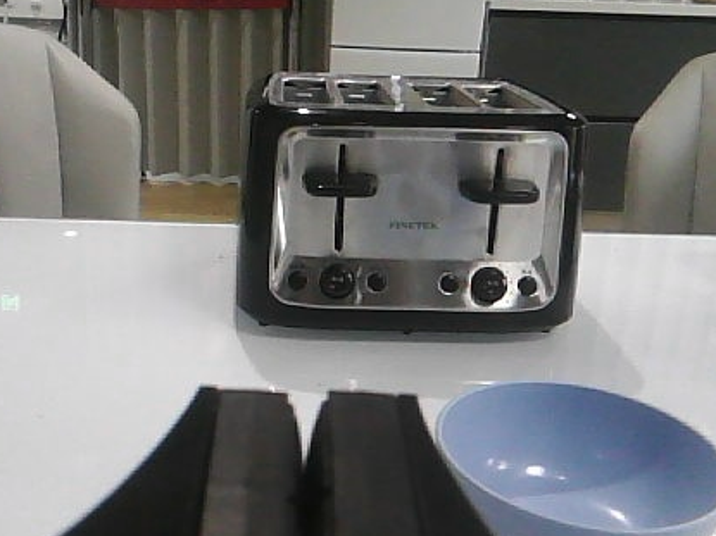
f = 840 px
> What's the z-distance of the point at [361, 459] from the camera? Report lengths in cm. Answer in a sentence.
The depth is 9.9cm.
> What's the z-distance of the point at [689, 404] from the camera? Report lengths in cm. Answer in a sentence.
The depth is 58.5cm.
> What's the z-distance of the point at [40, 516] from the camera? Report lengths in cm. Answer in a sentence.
The depth is 42.3cm.
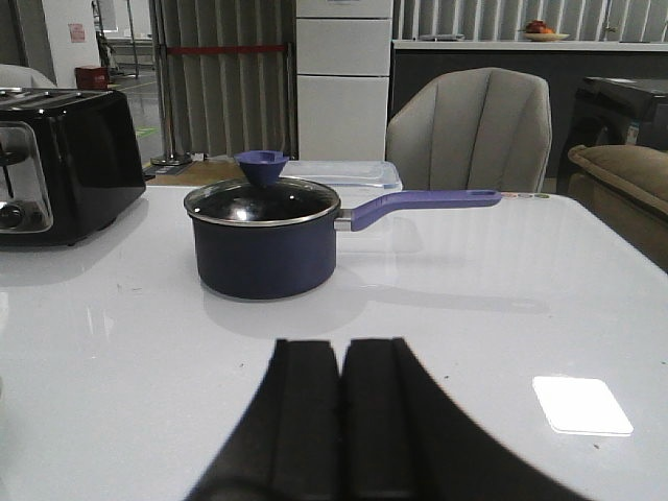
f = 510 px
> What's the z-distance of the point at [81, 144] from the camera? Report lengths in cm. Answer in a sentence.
The depth is 66.7cm.
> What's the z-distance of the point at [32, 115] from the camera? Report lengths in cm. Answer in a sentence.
The depth is 60.6cm.
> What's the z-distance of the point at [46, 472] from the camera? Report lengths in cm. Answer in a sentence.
The depth is 33.5cm.
